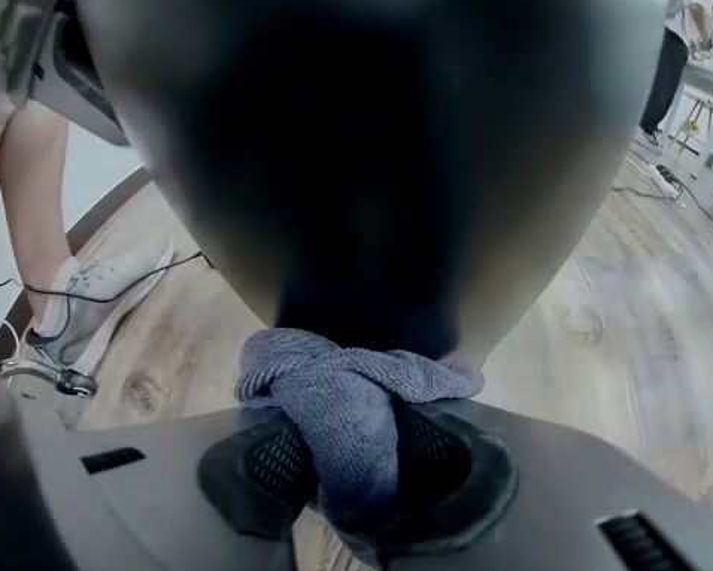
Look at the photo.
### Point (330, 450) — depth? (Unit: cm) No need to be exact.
I'd say 7 centimeters.

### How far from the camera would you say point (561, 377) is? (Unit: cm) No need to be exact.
I'd estimate 16 centimeters.

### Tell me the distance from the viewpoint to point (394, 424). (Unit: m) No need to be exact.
Roughly 0.08 meters from the viewpoint.

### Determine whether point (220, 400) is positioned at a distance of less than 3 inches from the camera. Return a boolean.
False

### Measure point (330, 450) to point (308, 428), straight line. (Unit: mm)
It's about 11 millimeters.

